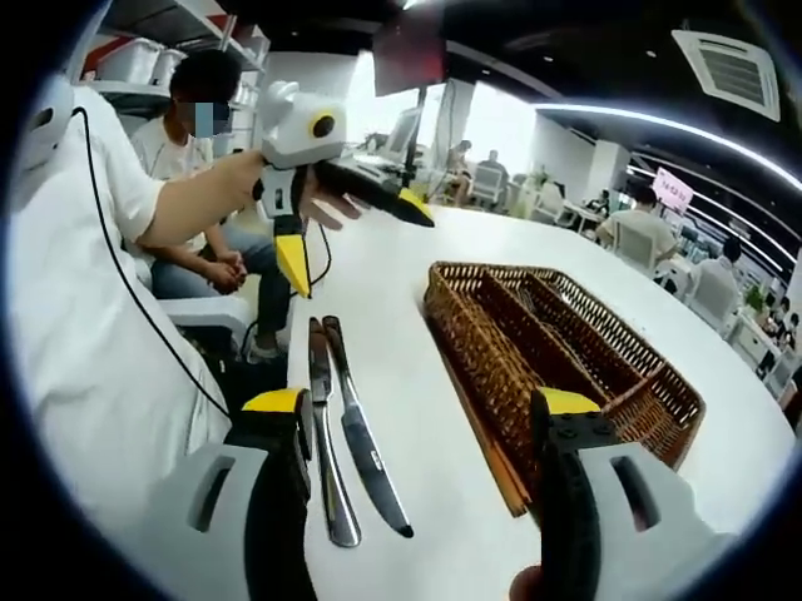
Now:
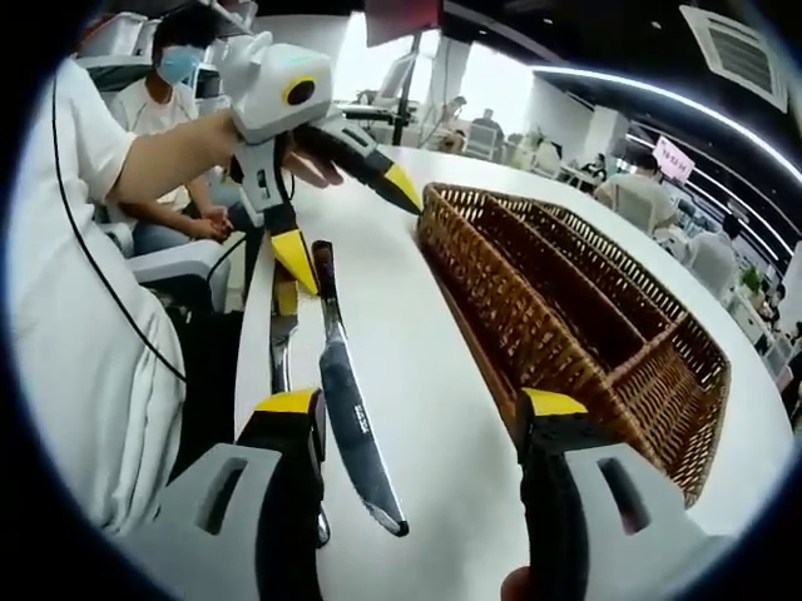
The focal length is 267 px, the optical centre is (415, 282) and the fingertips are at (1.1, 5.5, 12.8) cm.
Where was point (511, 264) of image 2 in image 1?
[501, 339]
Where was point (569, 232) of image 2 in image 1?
[558, 299]
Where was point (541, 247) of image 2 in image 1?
[528, 321]
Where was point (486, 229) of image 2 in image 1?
[485, 298]
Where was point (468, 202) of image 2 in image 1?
[468, 275]
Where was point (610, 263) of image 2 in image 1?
[594, 325]
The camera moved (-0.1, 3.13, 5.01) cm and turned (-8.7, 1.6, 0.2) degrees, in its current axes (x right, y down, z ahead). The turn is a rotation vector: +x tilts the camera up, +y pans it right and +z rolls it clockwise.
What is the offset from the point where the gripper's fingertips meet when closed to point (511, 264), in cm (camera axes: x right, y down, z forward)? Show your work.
In image 1: (501, 339)
Lens distortion: too large to triangulate
Depth by eye ≈ 26.0 cm
Right of the camera ≈ 9.9 cm
Down from the camera ≈ -1.8 cm
Offset = (right, down, depth) - fingertips = (9.9, -1.8, 26.0) - (1.1, 5.5, 12.8) = (8.8, -7.3, 13.2) cm
Between the fingers? no
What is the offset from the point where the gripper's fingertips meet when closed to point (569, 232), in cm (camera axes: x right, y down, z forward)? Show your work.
In image 1: (558, 299)
Lens distortion: too large to triangulate
Depth by eye ≈ 27.7 cm
Right of the camera ≈ 18.4 cm
Down from the camera ≈ -6.0 cm
Offset = (right, down, depth) - fingertips = (18.4, -6.0, 27.7) - (1.1, 5.5, 12.8) = (17.3, -11.5, 14.9) cm
Between the fingers? no
